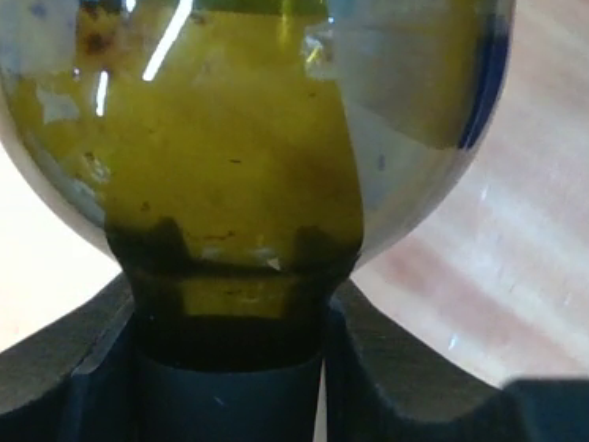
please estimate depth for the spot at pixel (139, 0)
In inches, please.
3.0 inches.
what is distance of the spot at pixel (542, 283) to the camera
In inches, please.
7.8 inches.
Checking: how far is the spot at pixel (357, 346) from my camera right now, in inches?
3.6 inches.
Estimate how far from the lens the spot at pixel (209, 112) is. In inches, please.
3.2 inches.
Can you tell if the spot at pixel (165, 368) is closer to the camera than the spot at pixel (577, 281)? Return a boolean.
True
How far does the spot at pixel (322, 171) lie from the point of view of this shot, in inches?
3.4 inches.
